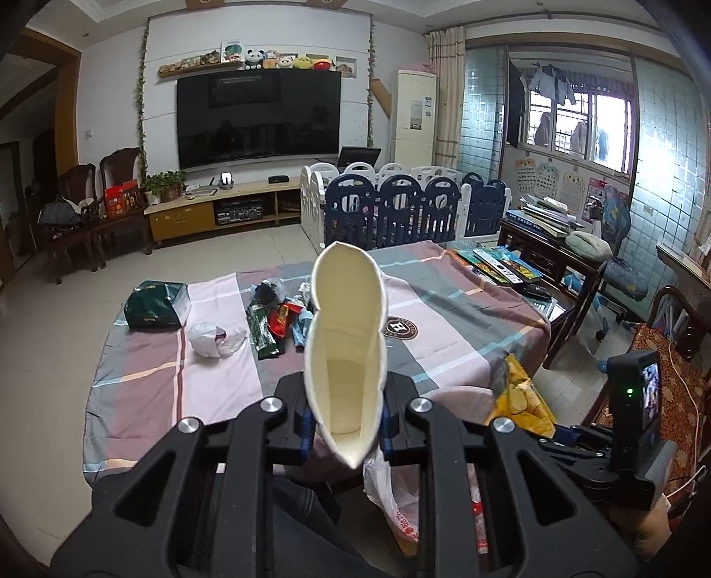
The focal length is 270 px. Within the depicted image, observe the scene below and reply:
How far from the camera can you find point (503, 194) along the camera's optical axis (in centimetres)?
213.5

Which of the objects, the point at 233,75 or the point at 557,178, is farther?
the point at 557,178

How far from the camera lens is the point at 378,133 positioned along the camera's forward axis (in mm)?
2809

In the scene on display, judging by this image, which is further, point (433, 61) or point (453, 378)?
point (433, 61)

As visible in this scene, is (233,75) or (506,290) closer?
(506,290)

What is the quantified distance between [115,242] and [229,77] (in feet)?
6.548

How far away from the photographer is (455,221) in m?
2.088

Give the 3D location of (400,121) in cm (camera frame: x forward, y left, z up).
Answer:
(241.9, -58.0, 169.9)

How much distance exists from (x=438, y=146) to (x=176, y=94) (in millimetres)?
2832

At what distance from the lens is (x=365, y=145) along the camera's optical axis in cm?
280.1

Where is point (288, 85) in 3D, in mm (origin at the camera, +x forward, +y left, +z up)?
(2123, 551, 1974)

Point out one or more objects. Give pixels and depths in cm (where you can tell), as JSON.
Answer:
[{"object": "dark wooden side table", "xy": [547, 240], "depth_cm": 88.9}, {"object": "dark green bag", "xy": [156, 305], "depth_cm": 49.7}, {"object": "crumpled white bag", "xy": [213, 338], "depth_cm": 43.7}, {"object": "cloth-covered table", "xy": [445, 311], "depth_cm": 59.8}, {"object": "squashed white paper cup", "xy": [347, 351]}, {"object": "chip bag", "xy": [522, 400], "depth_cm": 21.7}]

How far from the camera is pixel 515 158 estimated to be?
9.943 feet

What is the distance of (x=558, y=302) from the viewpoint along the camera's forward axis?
2.133 feet

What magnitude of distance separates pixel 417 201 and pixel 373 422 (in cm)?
197.9

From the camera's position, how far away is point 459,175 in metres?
2.698

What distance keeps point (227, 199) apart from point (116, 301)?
4.225ft

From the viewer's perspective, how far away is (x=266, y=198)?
234.3 cm
